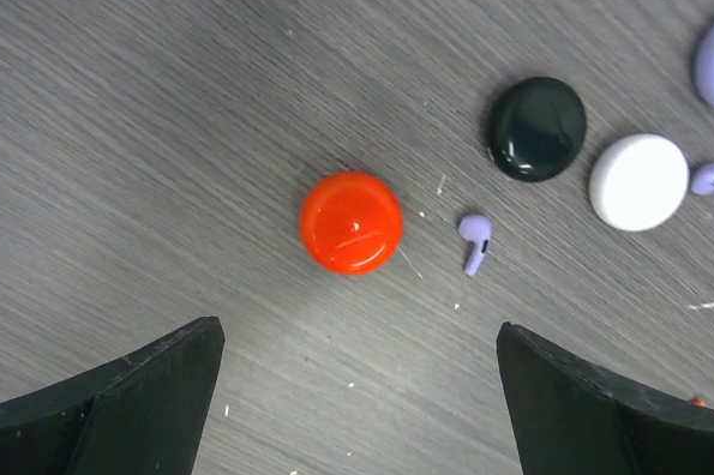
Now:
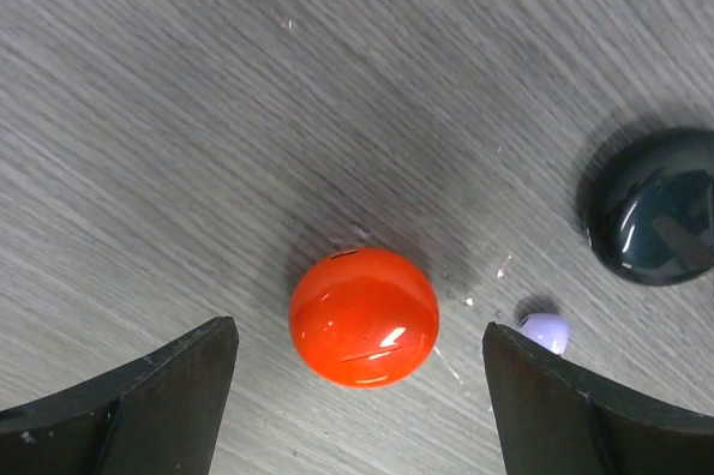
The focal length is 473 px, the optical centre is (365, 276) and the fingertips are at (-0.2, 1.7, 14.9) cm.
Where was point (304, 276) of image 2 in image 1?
[306, 200]
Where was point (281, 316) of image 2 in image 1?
[291, 235]
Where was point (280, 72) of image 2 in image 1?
[284, 61]
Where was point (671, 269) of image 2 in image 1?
[546, 171]
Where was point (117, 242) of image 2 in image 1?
[174, 185]
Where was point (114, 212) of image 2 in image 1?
[174, 162]
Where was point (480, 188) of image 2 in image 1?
[417, 130]
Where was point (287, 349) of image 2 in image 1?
[296, 262]
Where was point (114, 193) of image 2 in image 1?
[175, 148]
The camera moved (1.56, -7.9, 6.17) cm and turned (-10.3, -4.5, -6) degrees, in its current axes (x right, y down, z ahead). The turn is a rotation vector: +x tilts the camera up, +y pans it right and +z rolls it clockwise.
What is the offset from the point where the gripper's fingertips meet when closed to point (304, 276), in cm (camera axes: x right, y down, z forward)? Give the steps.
Match in image 1: (306, 200)
Lens distortion: small
Without the rotation = (306, 200) rotated by (10.3, 4.5, 6) degrees = (355, 106)
Parallax in y = 106 - 276 = -170 px
Pixels from centre = 106 - 276 = -170 px
Depth = (focal length * move down - pixels from centre * move ahead) / parallax = (473 * (-7.9) - (-170) * 6.17) / (-170) = (-3736.7 - (-1048.9)) / (-170) = -2687.8 / (-170) = 15.8 cm
Right of the camera = (x - centre x) * depth / focal length = (304 - 365) * 15.8 / 473 = -2.0 cm
Down from the camera = (y - centre y) * depth / focal length = (276 - 276) * 15.8 / 473 = 0.0 cm
From the fingertips = (right, down, depth) - fingertips = (-2.0, 0.0, 15.8) - (-0.2, 1.7, 14.9) = (-1.8, -1.7, 0.9) cm
Would the fingertips close on that exact spot? no
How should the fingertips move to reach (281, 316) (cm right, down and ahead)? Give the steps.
Match in image 1: (291, 235)
Lens distortion: small
Without the rotation = (291, 235) rotated by (10.3, 4.5, 6) degrees = (336, 142)
Parallax in y = 142 - 316 = -174 px
Pixels from centre = 142 - 276 = -134 px
Depth = (focal length * move down - pixels from centre * move ahead) / parallax = (473 * (-7.9) - (-134) * 6.17) / (-174) = (-3736.7 - (-826.78)) / (-174) = -2909.92 / (-174) = 16.7 cm
Right of the camera = (x - centre x) * depth / focal length = (281 - 365) * 16.7 / 473 = -3.0 cm
Down from the camera = (y - centre y) * depth / focal length = (316 - 276) * 16.7 / 473 = 1.4 cm
From the fingertips = (right, down, depth) - fingertips = (-3.0, 1.4, 16.7) - (-0.2, 1.7, 14.9) = (-2.8, -0.3, 1.8) cm
Would the fingertips close on that exact spot? maybe
